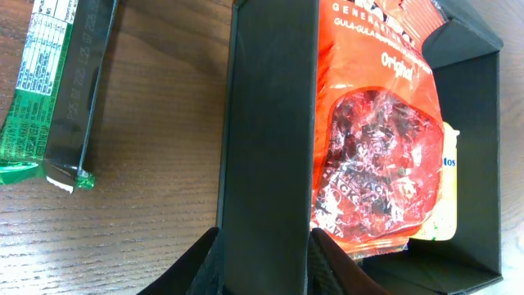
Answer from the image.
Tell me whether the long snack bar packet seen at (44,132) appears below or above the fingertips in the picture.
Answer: above
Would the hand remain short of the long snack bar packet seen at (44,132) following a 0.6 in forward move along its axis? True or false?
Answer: true
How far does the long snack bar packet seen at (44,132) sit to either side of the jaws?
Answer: left: 3.6 in
